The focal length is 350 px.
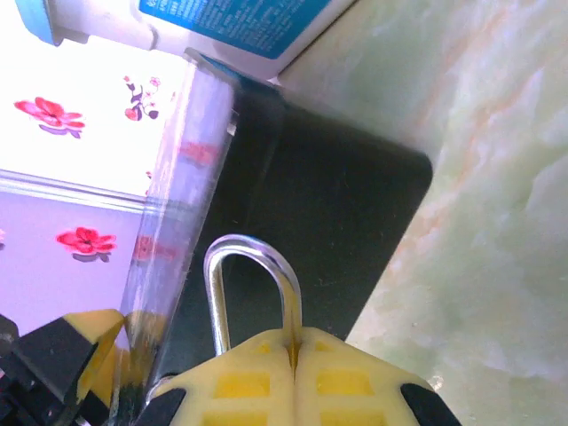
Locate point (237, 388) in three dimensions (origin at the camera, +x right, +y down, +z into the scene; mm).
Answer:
(-9, 34, 66)

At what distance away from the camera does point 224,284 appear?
0.399ft

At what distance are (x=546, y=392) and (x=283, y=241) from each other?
8.6 centimetres

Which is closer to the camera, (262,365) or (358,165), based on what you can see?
(262,365)

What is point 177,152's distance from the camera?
0.554 feet

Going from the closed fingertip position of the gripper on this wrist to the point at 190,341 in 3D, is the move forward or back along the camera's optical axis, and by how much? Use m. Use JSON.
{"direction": "forward", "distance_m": 0.038}

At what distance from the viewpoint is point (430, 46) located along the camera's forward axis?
15.2cm

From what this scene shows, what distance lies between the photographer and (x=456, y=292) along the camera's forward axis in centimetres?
12.0

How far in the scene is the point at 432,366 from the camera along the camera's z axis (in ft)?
0.40

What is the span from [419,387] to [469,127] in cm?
10.1

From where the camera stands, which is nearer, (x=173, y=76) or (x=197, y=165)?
(x=197, y=165)

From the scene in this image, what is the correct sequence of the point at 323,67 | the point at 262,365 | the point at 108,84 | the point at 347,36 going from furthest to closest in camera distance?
the point at 108,84, the point at 323,67, the point at 347,36, the point at 262,365

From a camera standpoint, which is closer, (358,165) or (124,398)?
(358,165)

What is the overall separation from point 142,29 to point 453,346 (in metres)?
0.26

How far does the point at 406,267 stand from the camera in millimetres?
142

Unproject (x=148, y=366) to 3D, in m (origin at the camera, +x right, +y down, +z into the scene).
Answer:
(-0.057, 0.063, 0.142)

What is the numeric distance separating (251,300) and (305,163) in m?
0.06

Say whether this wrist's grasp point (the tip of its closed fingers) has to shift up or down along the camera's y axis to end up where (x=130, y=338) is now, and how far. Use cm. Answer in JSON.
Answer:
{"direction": "down", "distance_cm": 4.1}

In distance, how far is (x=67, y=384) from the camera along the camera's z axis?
0.713ft

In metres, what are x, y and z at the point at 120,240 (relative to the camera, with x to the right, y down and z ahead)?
(-0.392, 0.062, 0.810)

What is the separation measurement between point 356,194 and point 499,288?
5.5cm

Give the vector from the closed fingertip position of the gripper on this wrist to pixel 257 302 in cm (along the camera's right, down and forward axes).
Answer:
(-1.3, -0.3, 3.9)

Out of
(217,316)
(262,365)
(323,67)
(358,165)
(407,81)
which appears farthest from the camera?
(323,67)

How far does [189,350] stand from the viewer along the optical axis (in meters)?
0.13

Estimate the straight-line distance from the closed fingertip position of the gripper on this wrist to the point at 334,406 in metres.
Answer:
0.04

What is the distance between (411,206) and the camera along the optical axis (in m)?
0.14

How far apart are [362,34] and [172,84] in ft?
1.66
